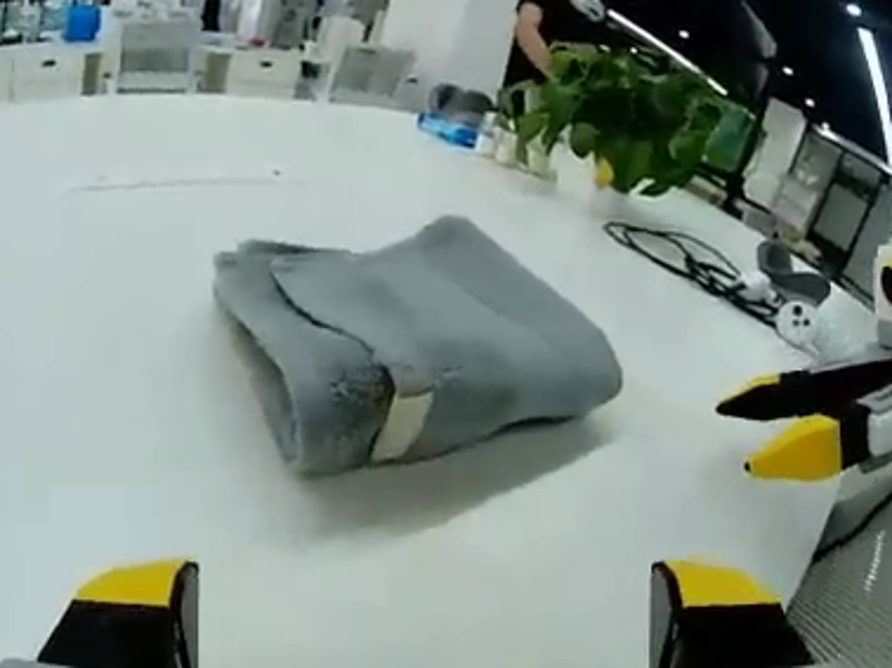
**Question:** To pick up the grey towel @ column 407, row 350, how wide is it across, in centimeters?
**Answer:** about 18.9 cm

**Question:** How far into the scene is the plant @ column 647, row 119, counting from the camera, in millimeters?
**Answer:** about 666 mm

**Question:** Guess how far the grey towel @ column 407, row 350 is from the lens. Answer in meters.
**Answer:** about 0.216 m

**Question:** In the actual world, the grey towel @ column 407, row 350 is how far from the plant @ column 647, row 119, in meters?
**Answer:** about 0.651 m

